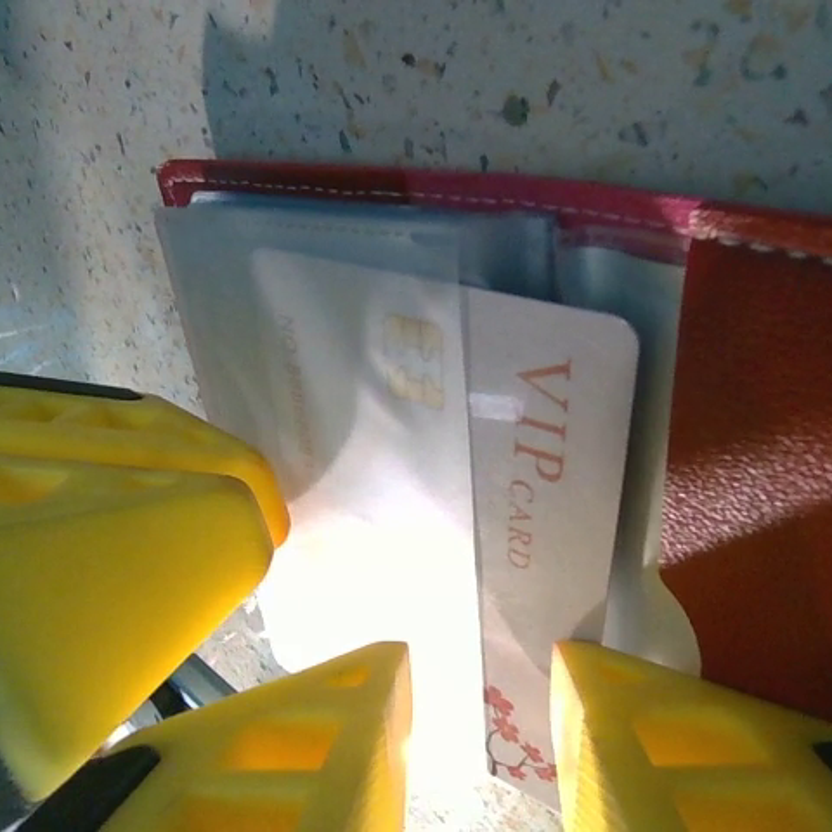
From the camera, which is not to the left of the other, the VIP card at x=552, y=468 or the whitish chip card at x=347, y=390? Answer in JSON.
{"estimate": "the VIP card"}

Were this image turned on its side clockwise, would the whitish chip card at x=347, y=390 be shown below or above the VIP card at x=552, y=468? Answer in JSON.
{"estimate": "above"}

